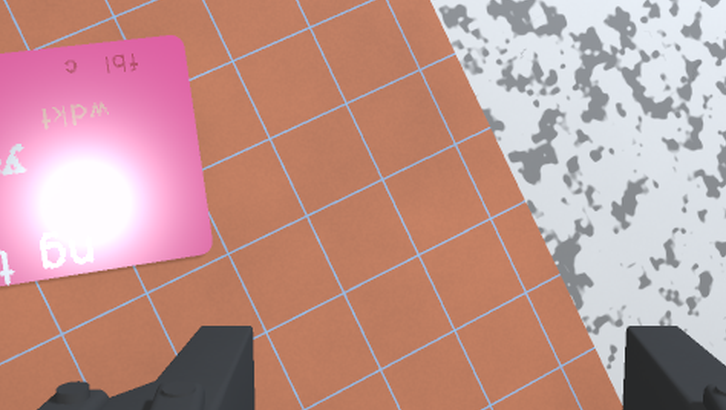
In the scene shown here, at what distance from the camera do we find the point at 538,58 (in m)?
0.227

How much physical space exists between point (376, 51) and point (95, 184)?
76 millimetres

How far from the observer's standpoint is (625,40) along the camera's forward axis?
0.232 meters

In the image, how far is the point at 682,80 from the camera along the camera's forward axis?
0.234 meters

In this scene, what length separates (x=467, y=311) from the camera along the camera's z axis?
0.221m

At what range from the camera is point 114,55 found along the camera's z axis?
0.681ft

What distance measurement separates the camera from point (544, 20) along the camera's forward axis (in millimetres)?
228

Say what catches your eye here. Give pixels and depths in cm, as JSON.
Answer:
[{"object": "card", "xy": [2, 169], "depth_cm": 20.3}]

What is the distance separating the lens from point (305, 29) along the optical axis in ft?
0.710

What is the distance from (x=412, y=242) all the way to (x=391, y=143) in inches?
1.02

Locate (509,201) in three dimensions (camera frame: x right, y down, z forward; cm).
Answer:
(3.8, -0.1, 22.4)

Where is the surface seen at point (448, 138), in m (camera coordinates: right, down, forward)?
(0.022, -0.017, 0.222)

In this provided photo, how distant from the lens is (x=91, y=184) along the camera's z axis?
206 millimetres
